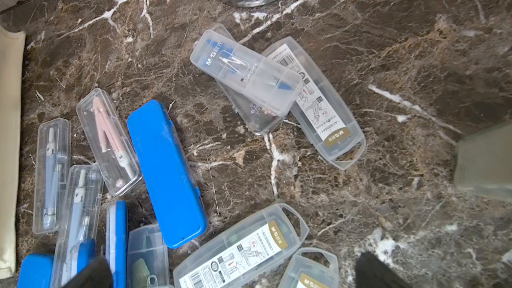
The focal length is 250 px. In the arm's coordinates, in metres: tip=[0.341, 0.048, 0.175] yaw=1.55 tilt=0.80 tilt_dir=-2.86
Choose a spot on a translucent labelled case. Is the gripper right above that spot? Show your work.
Translucent labelled case: at (55, 131)
Going straight down, the gripper lands at: (279, 232)
Gap right in the picture ~ -0.305 m
Gap up in the picture ~ 0.112 m
Picture right, in the arm's axes = (cos(yaw), sin(yaw)) = (cos(1.55), sin(1.55)) = (0.021, 1.000)
Picture up, in the arm's axes = (-sin(yaw), cos(yaw)) = (-1.000, 0.021)
Move = gap right * picture right + gap up * picture up = -0.305 * (0.021, 1.000) + 0.112 * (-1.000, 0.021) = (-0.118, -0.303) m
Goal = tip + move = (0.341, 0.048) + (-0.118, -0.303) = (0.223, -0.255) m
Length of the move = sqrt((-0.118)**2 + (-0.303)**2) = 0.325 m
Lined up (within 0.02 m)? 0.325 >= 0.02, so no
